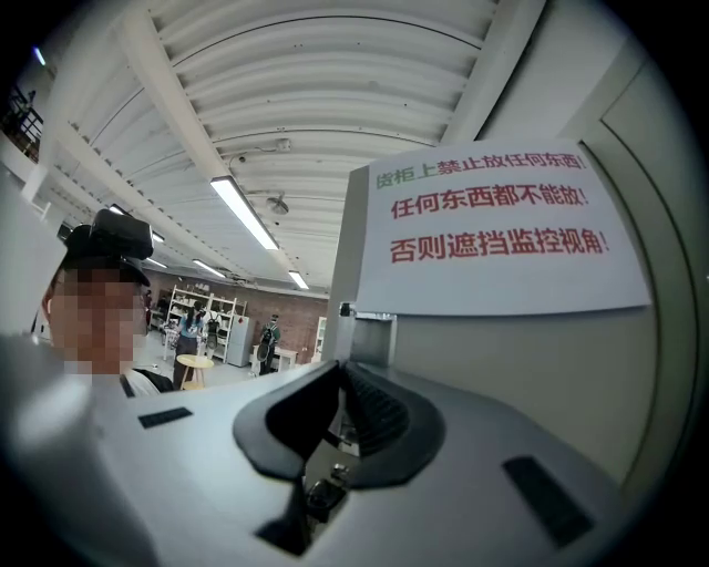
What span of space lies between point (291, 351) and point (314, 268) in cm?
244.5

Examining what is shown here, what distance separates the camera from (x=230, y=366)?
149.47 inches

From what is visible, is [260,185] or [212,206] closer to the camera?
[260,185]

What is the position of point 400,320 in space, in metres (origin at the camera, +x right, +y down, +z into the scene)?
(0.034, 0.026, 0.107)

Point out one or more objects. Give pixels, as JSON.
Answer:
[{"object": "notice", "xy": [487, 226]}, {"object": "handle", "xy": [371, 336]}]

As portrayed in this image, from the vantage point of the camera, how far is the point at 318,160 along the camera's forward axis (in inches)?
46.84

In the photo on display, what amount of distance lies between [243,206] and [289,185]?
49.8 cm

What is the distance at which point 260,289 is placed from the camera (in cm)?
453.2

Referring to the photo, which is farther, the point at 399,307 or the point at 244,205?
the point at 244,205

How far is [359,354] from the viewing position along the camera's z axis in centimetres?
11.1

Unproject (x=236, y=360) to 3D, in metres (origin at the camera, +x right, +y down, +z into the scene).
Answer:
(-3.142, 2.199, 3.940)

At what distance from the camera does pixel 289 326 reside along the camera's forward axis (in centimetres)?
451.2

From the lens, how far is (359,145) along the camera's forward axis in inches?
40.97

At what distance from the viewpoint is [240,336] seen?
410.1 centimetres

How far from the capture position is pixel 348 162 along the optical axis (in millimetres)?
1192

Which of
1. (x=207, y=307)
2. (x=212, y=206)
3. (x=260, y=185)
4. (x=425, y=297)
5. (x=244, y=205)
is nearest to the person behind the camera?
(x=425, y=297)

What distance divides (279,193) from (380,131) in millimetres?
899

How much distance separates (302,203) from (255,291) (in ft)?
12.70
